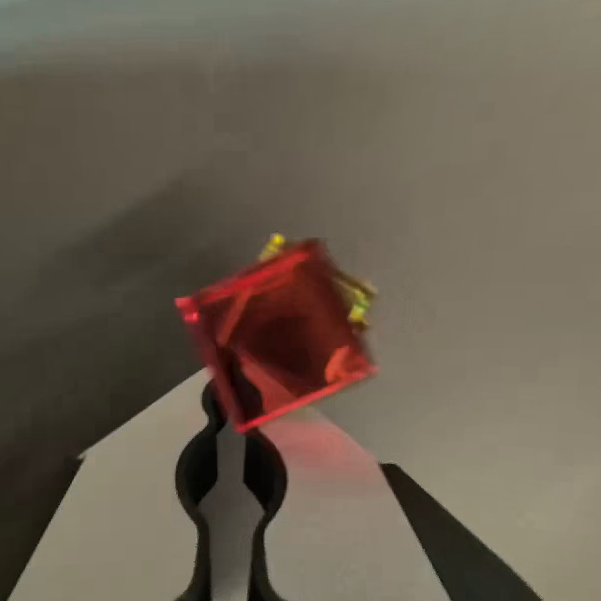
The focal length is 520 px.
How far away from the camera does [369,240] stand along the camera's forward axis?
21.3 cm

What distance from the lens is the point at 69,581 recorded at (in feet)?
0.202

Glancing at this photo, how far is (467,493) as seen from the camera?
203 mm

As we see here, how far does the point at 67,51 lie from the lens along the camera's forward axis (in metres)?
0.212

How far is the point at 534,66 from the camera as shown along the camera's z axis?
0.224 m

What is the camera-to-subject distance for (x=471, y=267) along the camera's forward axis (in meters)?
0.214

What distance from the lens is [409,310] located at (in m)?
0.210

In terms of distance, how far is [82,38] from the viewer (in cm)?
21.3

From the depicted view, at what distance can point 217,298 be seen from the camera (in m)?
0.095
